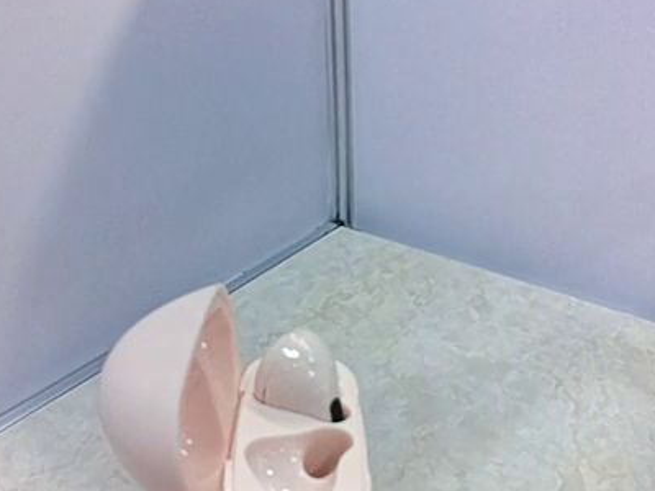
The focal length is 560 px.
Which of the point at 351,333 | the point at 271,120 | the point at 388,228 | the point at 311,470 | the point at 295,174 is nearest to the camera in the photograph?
the point at 311,470

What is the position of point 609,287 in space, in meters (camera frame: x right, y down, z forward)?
(0.431, 0.064, 0.779)

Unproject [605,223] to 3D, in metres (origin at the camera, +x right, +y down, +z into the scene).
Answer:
(0.406, -0.031, 0.749)

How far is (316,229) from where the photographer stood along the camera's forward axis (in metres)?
0.986

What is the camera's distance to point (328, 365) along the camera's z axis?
0.299 ft

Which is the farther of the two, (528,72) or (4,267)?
(528,72)

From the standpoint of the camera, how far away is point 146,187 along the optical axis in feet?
2.174

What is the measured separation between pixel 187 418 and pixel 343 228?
35.31 inches

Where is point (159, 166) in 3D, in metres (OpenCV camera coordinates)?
(-0.209, -0.099, 0.672)

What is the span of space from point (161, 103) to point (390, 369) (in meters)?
0.420

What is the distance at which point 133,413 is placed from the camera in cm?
6.7

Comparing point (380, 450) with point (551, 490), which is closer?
point (551, 490)

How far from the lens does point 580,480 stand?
469mm

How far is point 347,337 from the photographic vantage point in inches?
27.00

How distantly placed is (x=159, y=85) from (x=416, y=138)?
432 mm

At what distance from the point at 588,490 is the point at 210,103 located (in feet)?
2.090

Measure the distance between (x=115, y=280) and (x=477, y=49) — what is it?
1.962 ft

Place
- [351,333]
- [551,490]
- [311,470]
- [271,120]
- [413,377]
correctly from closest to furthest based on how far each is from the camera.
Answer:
1. [311,470]
2. [551,490]
3. [413,377]
4. [351,333]
5. [271,120]

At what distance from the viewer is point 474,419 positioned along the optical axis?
55.2 cm

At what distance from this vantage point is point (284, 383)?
0.087m

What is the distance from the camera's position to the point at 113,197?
2.051ft

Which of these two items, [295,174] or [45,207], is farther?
[295,174]

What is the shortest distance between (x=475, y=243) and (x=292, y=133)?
347mm
